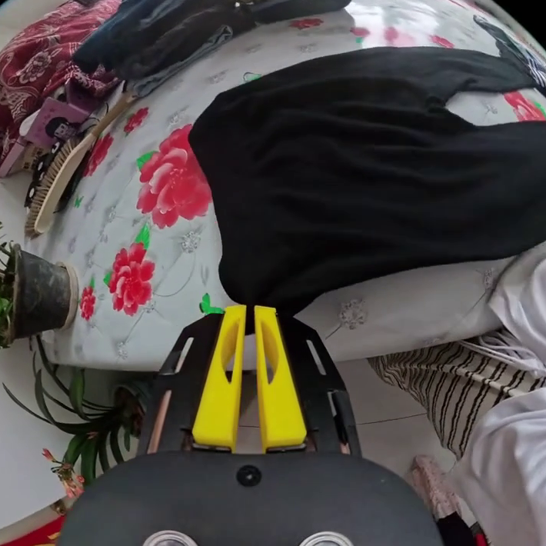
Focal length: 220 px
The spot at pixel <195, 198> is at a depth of 34.2 cm.
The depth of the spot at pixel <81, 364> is 40.4 cm.
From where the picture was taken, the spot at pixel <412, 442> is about 87.5 cm away.
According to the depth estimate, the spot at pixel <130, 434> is 61.6 cm from the camera.
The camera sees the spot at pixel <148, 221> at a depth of 36.8 cm.
